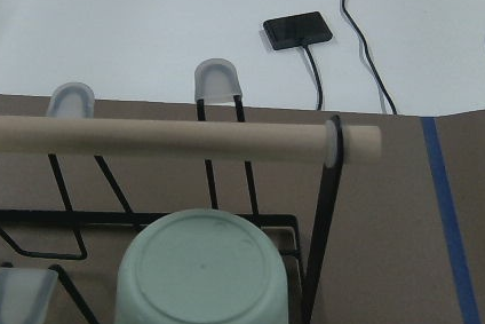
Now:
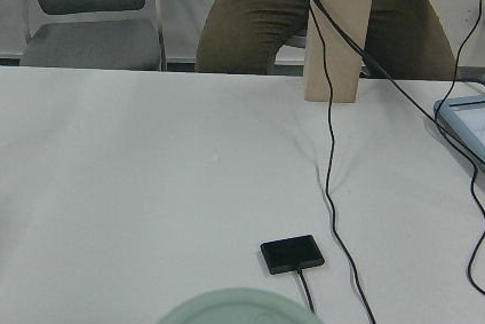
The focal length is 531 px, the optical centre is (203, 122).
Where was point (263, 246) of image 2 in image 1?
[267, 23]
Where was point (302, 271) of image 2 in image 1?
[308, 47]
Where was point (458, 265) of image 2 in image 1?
[476, 37]
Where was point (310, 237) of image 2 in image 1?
[317, 14]
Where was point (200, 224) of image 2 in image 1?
[199, 8]
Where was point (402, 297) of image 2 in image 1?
[414, 66]
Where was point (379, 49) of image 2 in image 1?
out of view
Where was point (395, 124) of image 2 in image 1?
out of view
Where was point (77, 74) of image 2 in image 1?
out of view
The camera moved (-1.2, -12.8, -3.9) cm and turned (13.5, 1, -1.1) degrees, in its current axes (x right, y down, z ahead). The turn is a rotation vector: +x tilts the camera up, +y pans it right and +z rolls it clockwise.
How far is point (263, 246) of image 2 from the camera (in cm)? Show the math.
In image 1: (267, 23)
Lens distortion: small
Without the rotation = (267, 23) rotated by (-13.5, -1, 1.1) degrees = (257, 150)
Parallax in y = 150 - 246 = -96 px
Pixels from centre = 150 - 122 = 28 px
Depth = (focal length × move down - pixels from centre × move ahead) / parallax = (531 × (-12.8) - 28 × (-3.9)) / (-96) = (-6796.8 - (-109.2)) / (-96) = -6687.6 / (-96) = 69.7 cm
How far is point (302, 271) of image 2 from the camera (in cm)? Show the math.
In image 1: (308, 47)
Lens distortion: small
Without the rotation = (308, 47) rotated by (-13.5, -1, 1.1) degrees = (298, 175)
Parallax in y = 175 - 271 = -96 px
Pixels from centre = 175 - 122 = 53 px
Depth = (focal length × move down - pixels from centre × move ahead) / parallax = (531 × (-12.8) - 53 × (-3.9)) / (-96) = (-6796.8 - (-206.7)) / (-96) = -6590.1 / (-96) = 68.6 cm
